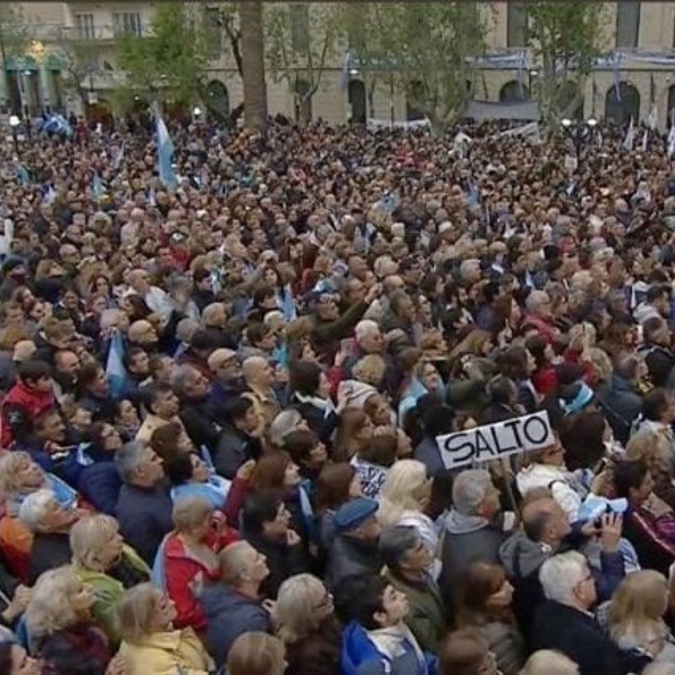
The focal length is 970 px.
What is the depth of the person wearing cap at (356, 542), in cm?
383.0
